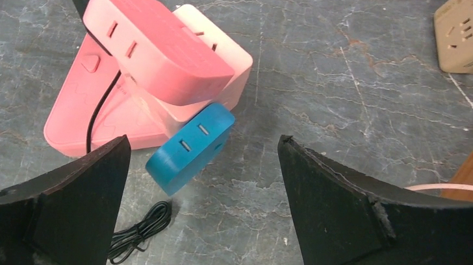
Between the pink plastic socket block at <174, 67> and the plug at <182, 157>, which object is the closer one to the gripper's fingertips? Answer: the plug
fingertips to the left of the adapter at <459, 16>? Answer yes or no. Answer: yes
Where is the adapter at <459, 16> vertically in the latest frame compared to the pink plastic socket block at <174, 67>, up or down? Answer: up
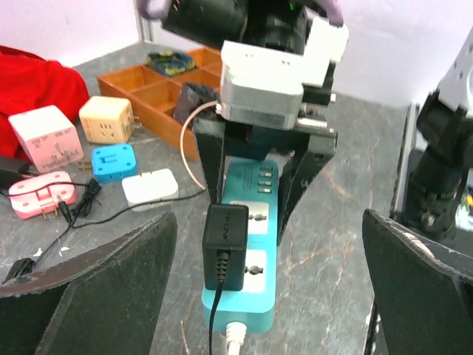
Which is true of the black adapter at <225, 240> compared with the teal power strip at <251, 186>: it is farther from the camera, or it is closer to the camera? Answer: closer
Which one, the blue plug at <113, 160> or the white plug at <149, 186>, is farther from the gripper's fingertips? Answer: the blue plug
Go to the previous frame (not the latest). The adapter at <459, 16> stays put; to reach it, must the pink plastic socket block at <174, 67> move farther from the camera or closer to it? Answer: farther
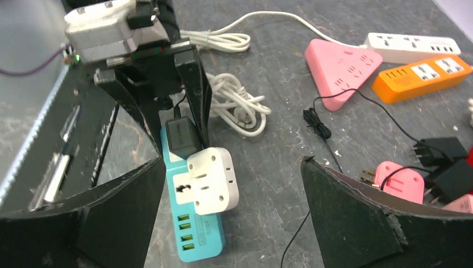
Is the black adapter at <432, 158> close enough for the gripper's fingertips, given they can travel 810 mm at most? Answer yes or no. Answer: yes
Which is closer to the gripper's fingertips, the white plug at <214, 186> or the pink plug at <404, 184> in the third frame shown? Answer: the white plug
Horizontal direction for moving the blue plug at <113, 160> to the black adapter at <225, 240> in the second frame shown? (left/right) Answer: right
